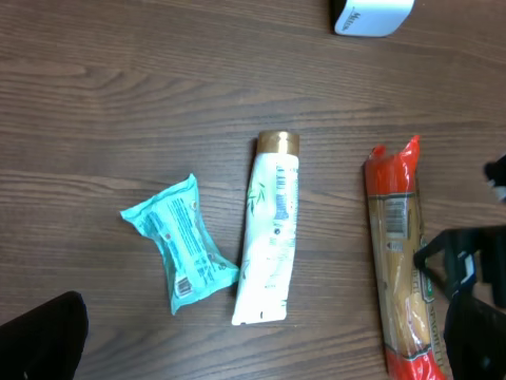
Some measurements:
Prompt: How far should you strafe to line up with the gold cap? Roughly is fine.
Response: 2 cm to the right.

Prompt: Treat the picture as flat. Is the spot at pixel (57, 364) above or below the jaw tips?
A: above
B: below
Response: B

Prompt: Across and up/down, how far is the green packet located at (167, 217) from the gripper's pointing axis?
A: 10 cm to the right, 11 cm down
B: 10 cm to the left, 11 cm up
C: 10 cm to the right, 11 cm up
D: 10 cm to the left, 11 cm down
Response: D

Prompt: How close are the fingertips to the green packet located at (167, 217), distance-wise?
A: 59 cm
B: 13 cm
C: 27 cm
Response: C

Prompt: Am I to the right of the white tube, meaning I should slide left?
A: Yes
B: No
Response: B

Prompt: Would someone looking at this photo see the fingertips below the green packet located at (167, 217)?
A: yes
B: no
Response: A

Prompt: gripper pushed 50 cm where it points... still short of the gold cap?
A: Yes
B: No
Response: B

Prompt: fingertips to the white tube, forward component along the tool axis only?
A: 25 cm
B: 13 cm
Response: A

